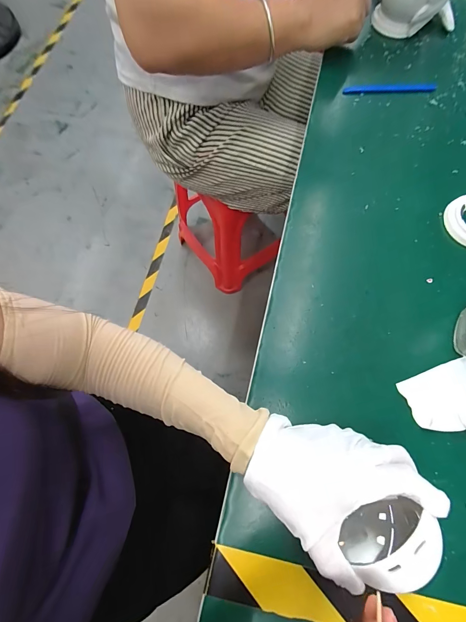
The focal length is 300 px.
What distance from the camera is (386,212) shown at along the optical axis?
1.226ft

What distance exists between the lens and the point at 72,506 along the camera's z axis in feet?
0.948

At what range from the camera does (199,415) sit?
0.797 ft

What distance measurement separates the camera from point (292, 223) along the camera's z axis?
14.47 inches

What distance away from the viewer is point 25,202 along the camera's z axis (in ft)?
4.578

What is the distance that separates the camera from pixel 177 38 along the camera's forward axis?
397 millimetres

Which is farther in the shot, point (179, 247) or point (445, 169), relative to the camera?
point (179, 247)

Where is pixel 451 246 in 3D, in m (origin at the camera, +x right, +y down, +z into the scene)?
(0.265, -0.075, 0.357)

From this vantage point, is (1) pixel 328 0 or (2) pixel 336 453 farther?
(1) pixel 328 0

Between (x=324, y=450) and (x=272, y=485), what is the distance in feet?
0.158

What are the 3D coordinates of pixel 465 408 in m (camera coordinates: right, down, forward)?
(0.231, 0.098, 0.277)

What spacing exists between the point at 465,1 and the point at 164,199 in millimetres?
1059

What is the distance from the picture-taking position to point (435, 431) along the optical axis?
0.274 meters

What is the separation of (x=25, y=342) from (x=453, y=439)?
39.0 centimetres

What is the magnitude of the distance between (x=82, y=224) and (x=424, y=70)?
127.4cm

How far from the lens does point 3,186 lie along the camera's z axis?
4.670 ft

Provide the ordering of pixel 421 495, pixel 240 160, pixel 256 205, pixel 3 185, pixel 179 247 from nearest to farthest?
1. pixel 421 495
2. pixel 240 160
3. pixel 256 205
4. pixel 179 247
5. pixel 3 185

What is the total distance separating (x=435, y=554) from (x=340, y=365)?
0.164 metres

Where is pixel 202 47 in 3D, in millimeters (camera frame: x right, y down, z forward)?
(-37, -332, 418)

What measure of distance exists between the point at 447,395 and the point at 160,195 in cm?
131.2

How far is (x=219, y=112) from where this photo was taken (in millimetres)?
629

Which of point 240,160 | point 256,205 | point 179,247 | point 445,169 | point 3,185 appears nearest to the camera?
point 445,169

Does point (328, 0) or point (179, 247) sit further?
point (179, 247)
